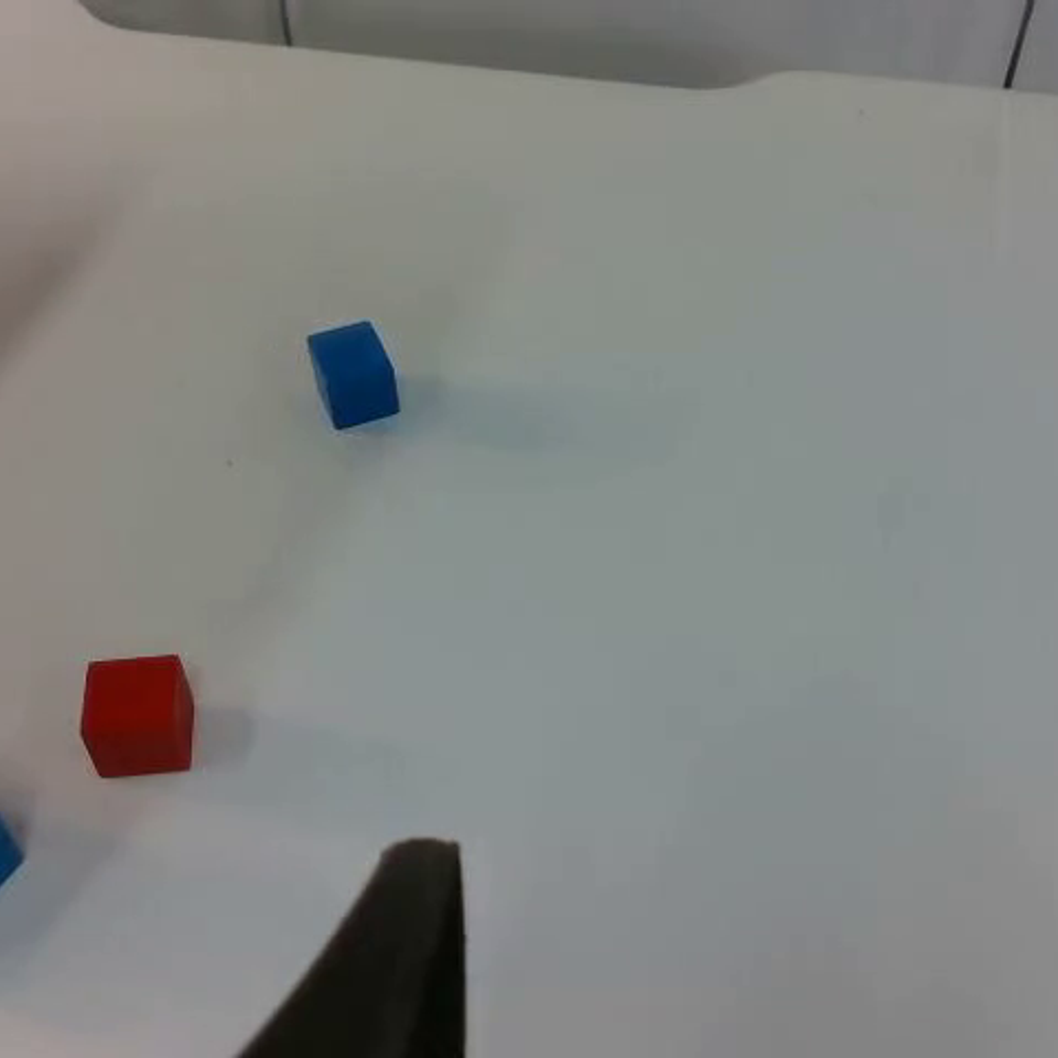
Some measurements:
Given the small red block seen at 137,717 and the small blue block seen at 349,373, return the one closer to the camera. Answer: The small red block
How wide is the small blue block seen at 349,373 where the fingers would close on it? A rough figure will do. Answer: Approximately 31mm
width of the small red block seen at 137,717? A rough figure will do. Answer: Approximately 36mm
